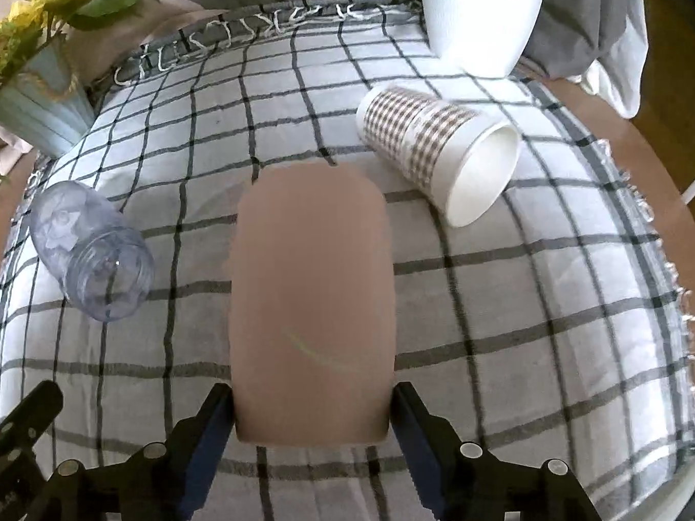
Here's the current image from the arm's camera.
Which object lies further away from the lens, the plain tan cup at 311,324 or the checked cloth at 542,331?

the checked cloth

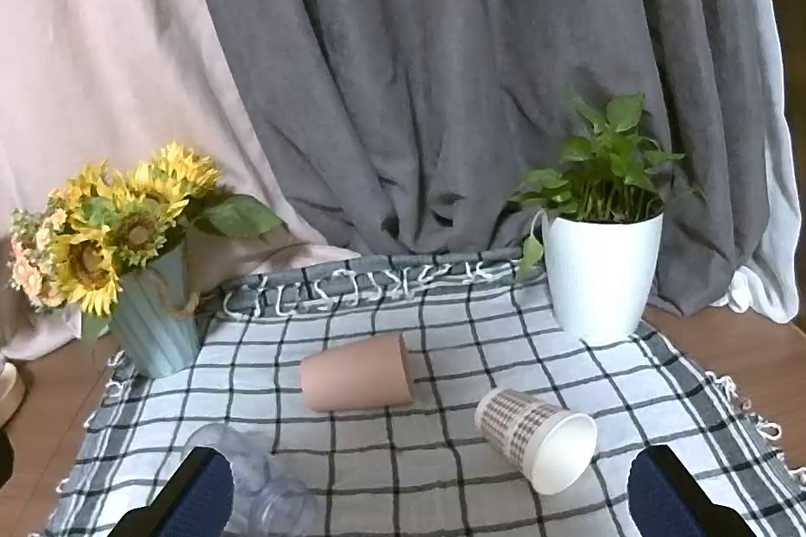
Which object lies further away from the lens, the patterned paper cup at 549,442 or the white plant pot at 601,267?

the white plant pot

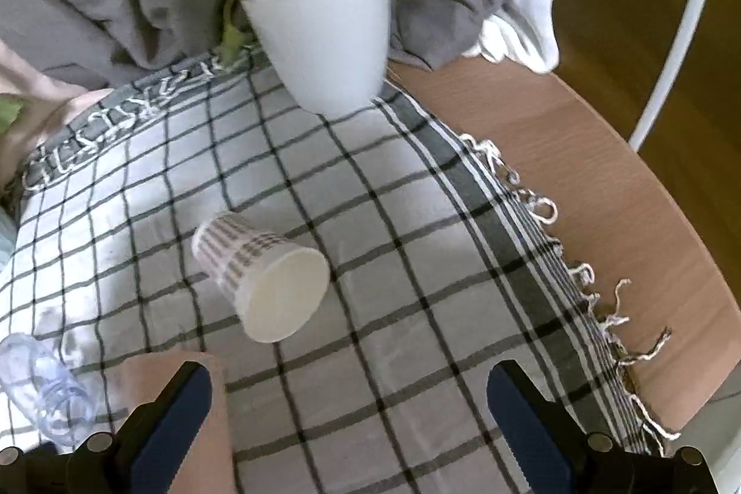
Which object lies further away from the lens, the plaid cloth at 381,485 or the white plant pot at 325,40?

the white plant pot

